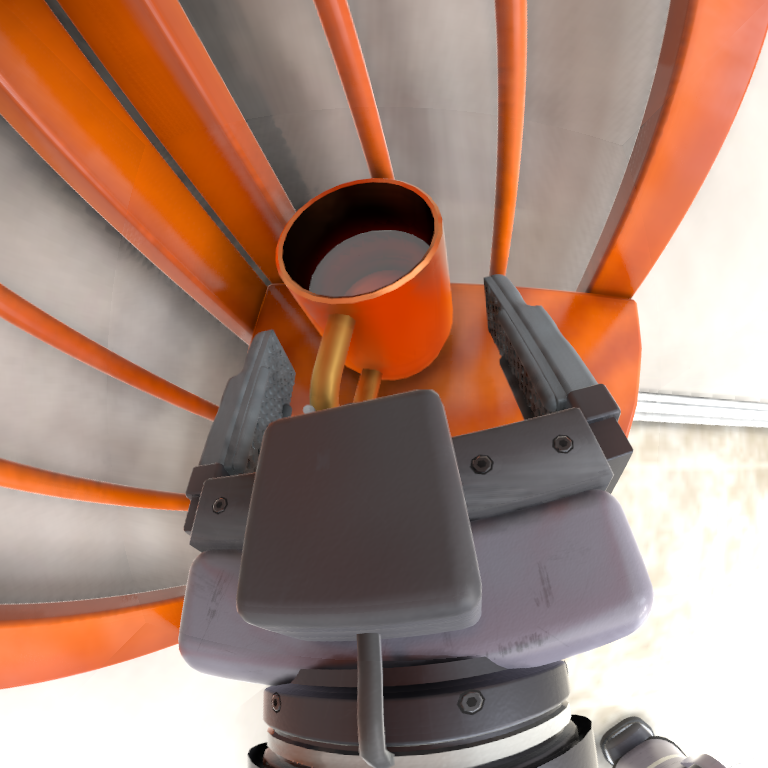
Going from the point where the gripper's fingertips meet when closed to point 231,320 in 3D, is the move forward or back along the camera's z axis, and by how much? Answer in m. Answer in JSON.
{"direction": "forward", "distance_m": 0.059}

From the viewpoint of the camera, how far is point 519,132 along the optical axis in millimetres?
110

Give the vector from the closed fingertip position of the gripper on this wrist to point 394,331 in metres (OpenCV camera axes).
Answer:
(0.005, 0.005, -0.017)

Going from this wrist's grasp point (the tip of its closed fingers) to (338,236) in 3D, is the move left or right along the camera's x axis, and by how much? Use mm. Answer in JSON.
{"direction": "left", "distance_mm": 22}

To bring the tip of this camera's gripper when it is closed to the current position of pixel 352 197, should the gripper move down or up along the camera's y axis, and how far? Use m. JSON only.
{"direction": "up", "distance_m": 0.061}

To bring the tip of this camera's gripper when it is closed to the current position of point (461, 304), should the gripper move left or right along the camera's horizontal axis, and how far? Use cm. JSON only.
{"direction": "right", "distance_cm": 4.7}

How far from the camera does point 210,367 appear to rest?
0.849ft

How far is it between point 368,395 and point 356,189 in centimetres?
9.7

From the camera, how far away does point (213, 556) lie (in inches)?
2.56

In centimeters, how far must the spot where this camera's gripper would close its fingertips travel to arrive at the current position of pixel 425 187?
11.2

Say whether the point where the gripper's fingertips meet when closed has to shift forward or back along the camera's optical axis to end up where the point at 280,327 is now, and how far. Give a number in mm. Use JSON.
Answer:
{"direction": "forward", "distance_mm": 69}

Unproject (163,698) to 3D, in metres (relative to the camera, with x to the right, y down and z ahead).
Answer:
(-0.181, 0.258, 0.165)

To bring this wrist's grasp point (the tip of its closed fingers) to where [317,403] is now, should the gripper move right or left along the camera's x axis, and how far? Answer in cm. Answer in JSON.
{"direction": "left", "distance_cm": 2.2}

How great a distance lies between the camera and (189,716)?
0.185 m

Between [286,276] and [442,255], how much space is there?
0.197ft

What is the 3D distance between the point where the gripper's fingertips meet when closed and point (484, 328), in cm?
7.2

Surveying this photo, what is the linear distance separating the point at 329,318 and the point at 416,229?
0.069 metres

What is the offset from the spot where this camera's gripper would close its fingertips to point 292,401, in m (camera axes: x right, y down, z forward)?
(-0.054, 0.036, 0.049)

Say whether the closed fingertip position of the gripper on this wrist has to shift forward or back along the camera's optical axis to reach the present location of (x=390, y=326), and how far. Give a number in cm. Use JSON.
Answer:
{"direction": "back", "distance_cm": 2.1}

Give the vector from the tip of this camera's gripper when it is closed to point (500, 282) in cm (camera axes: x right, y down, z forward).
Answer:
(4.8, -1.5, -2.3)
